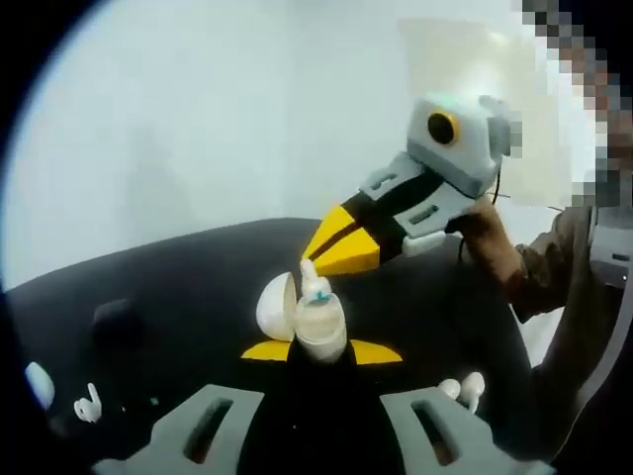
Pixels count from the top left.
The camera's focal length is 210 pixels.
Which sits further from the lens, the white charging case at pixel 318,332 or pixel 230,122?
pixel 230,122
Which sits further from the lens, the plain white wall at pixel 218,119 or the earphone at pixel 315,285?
the plain white wall
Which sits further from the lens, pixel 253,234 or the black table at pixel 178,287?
pixel 253,234
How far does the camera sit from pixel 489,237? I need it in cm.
roughly 16.5 cm
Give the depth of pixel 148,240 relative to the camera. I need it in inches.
roughly 16.2 in
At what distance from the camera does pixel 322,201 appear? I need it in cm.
roughly 78.5 cm
